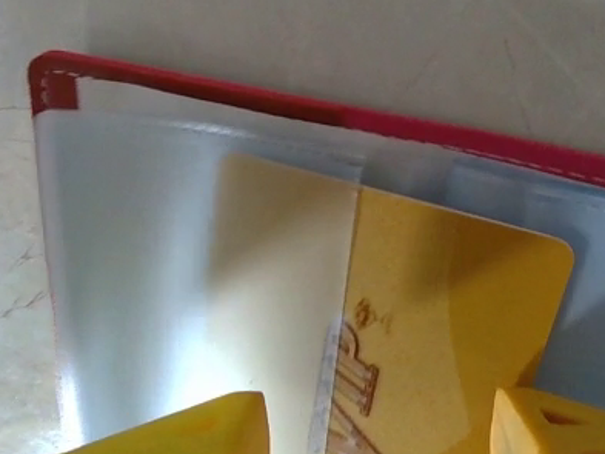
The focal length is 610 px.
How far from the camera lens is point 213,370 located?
113 mm

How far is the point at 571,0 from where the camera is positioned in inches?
3.02

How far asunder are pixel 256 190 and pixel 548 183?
44 mm

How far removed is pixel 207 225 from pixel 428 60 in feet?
0.15

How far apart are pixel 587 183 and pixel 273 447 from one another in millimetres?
72

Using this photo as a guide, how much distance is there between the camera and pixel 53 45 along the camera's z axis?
114 mm

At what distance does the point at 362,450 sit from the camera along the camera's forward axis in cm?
10.3

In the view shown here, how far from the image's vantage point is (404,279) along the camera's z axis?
0.292 feet

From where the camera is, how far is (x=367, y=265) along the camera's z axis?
0.09m

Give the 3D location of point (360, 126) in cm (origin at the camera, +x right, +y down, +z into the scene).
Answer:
(0.9, -1.6, 9.4)

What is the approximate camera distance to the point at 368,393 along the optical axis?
99 millimetres

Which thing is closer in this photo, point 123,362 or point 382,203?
point 382,203

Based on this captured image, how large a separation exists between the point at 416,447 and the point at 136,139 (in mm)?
69

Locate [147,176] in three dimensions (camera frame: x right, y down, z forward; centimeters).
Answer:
(-2.6, -0.9, 10.6)

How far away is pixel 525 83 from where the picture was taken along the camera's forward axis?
3.27 inches

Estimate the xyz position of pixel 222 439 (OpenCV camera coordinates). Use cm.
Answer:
(-1.0, 2.6, 7.8)

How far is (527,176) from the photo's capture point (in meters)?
0.08

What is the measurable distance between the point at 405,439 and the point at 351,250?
3.4cm

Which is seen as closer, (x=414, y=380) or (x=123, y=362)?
(x=414, y=380)

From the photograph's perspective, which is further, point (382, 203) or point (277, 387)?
point (277, 387)
